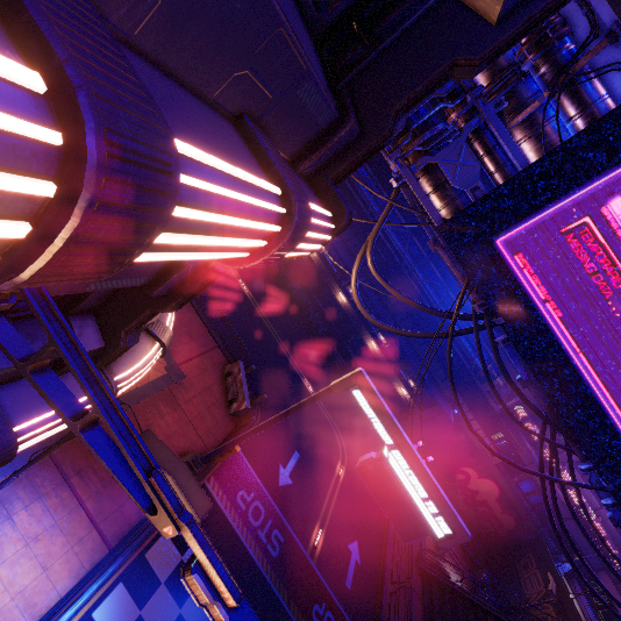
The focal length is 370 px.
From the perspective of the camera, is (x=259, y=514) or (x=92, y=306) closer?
(x=92, y=306)

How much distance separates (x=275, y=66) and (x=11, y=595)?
10.4 metres

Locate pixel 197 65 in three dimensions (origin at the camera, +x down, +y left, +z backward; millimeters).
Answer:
(-1353, 636, -2090)

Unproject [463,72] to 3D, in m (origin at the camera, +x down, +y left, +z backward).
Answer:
(-2.47, -1.58, -4.09)

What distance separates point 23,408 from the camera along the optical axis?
480 cm

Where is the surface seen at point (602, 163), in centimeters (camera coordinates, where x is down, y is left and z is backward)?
(-293, -583, -796)

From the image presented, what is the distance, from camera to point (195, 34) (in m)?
1.91

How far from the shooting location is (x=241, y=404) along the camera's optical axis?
16.0 meters

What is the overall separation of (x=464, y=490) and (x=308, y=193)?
36697 mm

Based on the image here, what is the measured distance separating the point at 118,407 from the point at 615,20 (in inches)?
414

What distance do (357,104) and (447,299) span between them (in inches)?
1144

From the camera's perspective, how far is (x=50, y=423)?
501cm

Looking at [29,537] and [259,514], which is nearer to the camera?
[29,537]

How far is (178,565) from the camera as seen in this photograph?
10.4 m

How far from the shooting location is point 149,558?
32.3 ft

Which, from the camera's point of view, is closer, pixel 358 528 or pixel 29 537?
pixel 29 537

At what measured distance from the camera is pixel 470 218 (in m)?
9.40

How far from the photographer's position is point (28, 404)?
489 cm

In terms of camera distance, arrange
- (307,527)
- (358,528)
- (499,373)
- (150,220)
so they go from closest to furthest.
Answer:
(150,220) → (307,527) → (358,528) → (499,373)

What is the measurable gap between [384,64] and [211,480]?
13.5m

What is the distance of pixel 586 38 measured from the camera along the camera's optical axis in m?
8.08

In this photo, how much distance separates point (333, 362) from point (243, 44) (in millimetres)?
29475

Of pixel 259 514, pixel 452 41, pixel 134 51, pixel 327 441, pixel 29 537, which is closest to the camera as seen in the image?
pixel 134 51
